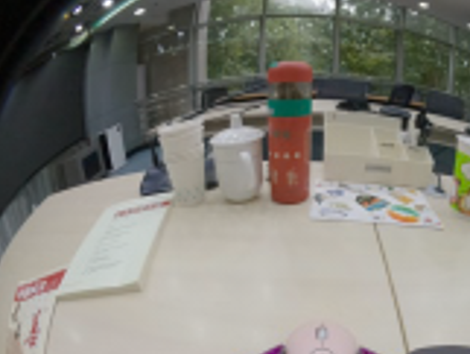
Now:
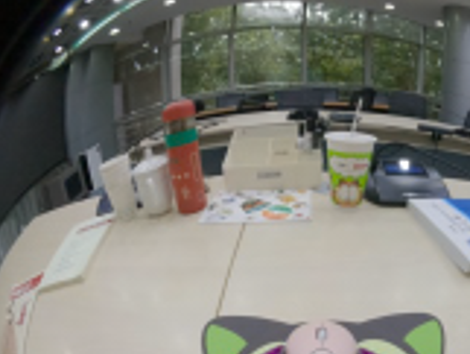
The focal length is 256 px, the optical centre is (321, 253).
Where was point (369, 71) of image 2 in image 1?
[401, 68]
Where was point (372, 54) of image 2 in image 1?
[402, 50]
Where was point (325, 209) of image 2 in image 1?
[448, 215]
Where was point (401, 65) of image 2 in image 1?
[427, 63]
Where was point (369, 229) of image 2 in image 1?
out of view
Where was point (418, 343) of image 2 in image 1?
out of view
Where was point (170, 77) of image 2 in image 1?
[196, 60]
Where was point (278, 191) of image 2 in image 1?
[388, 188]
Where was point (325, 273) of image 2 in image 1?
out of view
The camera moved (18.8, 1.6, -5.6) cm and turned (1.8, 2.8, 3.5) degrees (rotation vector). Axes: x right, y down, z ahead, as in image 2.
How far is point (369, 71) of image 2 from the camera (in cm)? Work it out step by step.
In image 1: (401, 68)
Lens distortion: too large to triangulate
Estimated depth ≈ 412.5 cm
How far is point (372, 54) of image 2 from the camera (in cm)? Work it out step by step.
In image 1: (402, 50)
Lens distortion: too large to triangulate
Estimated depth ≈ 388.1 cm
